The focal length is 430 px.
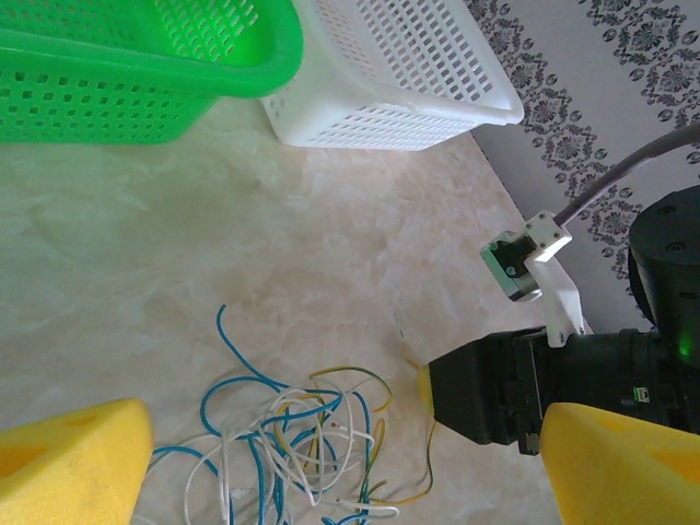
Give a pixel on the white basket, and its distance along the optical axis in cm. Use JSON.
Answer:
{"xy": [405, 98], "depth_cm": 26.4}

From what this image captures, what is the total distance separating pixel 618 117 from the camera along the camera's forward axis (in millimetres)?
533

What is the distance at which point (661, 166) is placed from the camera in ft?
1.698

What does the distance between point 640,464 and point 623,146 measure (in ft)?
1.941

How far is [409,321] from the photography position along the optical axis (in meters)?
0.340

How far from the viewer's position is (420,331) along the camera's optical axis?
0.343 m

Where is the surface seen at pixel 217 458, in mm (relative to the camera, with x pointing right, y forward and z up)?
(-62, 211, -95)

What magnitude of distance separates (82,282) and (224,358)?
80 millimetres

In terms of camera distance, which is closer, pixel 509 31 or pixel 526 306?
pixel 526 306

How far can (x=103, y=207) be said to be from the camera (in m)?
0.230

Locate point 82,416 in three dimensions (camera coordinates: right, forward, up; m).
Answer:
(-0.051, 0.083, -0.029)

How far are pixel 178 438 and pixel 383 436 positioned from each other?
5.14 inches

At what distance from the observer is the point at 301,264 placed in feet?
0.978

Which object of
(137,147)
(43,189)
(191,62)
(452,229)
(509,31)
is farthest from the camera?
(509,31)

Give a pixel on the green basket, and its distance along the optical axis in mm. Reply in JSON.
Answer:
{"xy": [131, 98], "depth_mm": 198}

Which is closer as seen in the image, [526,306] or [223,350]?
[223,350]

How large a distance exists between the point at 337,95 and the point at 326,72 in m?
0.019

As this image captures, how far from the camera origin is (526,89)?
23.36 inches

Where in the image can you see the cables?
(287, 438)

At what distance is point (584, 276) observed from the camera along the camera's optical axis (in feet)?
1.976
